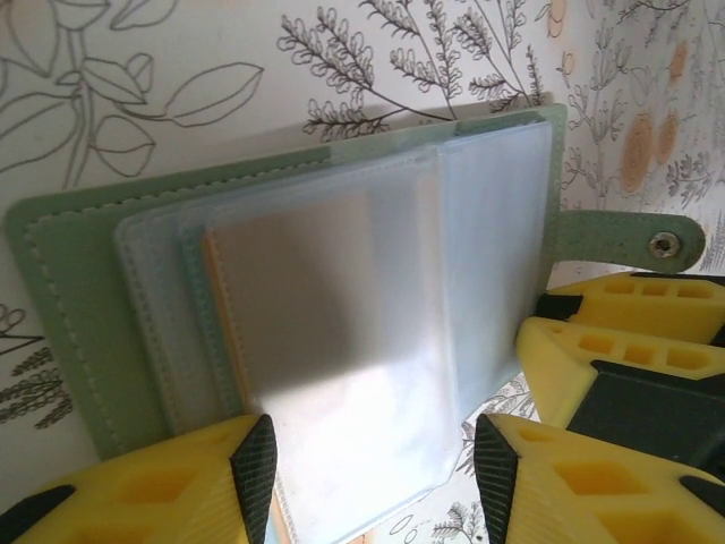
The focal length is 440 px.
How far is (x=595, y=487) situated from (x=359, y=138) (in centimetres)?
8.3

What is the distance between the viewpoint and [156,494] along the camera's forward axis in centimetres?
7.1

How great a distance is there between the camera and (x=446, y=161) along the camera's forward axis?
0.115 meters

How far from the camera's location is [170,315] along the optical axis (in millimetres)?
82

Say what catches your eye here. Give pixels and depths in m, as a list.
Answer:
- frosted plastic sleeve [374, 340]: 0.115 m
- credit cards [289, 306]: 0.096 m

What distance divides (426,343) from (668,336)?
9.3 cm

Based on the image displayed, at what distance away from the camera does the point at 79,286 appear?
2.86 inches

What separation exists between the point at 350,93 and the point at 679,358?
12.3 centimetres

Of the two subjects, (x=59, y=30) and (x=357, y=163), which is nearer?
(x=59, y=30)

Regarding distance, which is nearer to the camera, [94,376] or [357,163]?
[94,376]

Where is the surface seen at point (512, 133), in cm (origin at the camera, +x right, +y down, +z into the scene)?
(4.5, -4.3, 13.5)

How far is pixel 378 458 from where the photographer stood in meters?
0.132

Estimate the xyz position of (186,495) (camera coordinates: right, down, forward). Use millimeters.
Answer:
(-25, 31, 61)

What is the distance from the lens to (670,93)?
227 millimetres

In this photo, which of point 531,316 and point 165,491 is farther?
point 531,316

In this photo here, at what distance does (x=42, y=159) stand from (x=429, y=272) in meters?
0.089

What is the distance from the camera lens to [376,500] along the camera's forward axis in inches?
5.43

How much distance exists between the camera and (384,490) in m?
0.139
